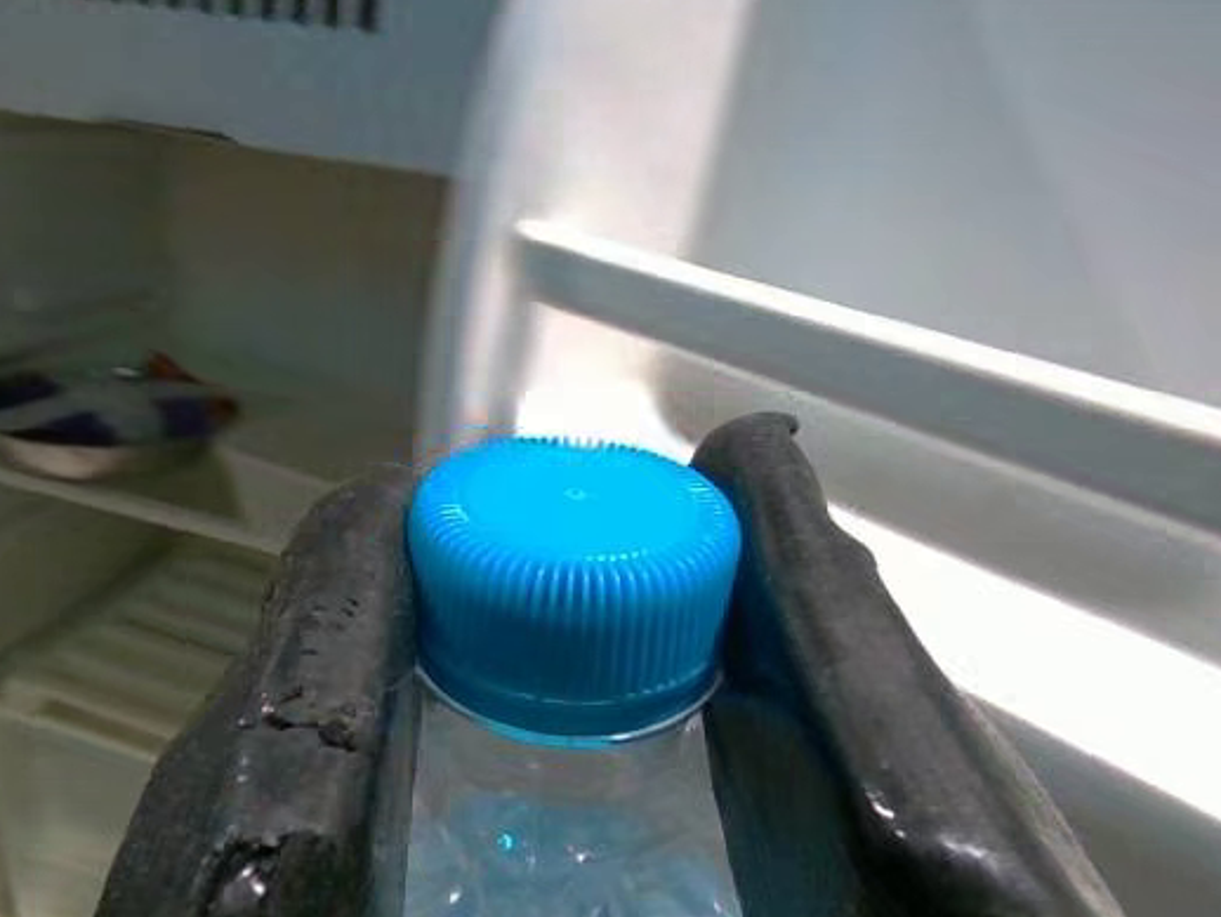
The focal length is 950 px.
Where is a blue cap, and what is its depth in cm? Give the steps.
Pixel: (573, 564)
Edges: (418, 579), (725, 605)
Span in pixels = sqrt((725 - 418)^2 + (605 - 579)^2) = 308 px
Real span: about 2.5 cm
Depth = focal length * real span / span in pixels = 950 * 2.5 / 308 = 7.7 cm
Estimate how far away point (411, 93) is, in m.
0.420
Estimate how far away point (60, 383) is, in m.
0.634
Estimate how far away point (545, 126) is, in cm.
19.4
